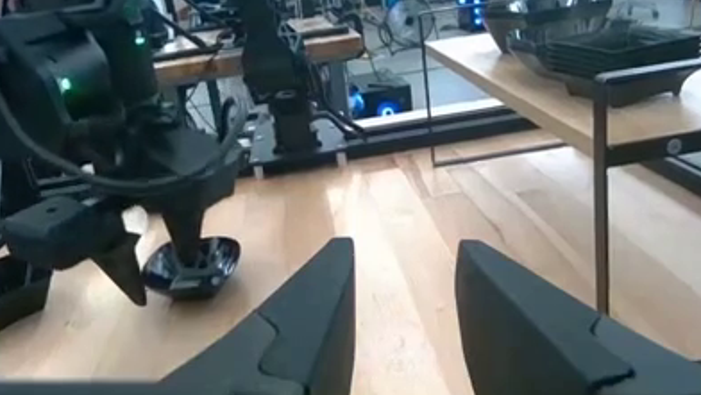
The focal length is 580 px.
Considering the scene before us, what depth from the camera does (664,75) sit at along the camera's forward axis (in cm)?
31.1

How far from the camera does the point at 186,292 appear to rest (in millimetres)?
484

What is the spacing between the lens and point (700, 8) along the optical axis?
3.096m

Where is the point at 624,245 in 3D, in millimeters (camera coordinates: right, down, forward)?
(230, 40, 487)

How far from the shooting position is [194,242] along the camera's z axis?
18.67 inches

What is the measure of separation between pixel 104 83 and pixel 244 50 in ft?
1.110

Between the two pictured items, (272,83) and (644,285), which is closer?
(644,285)

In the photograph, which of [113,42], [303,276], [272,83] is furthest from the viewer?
[272,83]

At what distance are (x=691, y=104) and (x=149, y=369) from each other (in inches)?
15.22

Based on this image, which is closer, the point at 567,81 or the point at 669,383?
the point at 669,383

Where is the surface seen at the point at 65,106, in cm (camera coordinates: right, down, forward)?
(-15.6, -5.0, 31.5)

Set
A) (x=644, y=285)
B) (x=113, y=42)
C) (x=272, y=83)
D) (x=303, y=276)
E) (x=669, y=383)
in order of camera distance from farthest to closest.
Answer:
(x=272, y=83) → (x=644, y=285) → (x=113, y=42) → (x=303, y=276) → (x=669, y=383)

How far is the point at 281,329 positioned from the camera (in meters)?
0.070

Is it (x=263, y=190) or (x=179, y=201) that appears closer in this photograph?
(x=179, y=201)

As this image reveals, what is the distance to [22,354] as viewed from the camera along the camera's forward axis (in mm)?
450

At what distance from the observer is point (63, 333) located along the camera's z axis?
47.0cm

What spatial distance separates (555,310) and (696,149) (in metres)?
0.257

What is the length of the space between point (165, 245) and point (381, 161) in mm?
332

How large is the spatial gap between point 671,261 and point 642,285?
4.4 cm

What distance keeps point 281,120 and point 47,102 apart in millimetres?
455

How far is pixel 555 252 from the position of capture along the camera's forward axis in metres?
0.491

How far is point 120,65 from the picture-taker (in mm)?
371

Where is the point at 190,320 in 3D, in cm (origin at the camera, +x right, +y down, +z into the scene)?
(-12.8, 9.8, 46.5)
